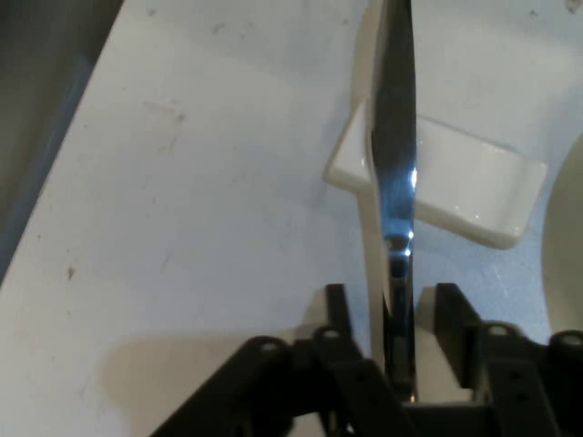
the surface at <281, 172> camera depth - 9 in
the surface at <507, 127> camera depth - 9 in
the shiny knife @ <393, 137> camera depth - 8 in
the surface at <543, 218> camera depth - 8 in
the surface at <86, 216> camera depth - 9 in
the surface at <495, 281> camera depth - 8 in
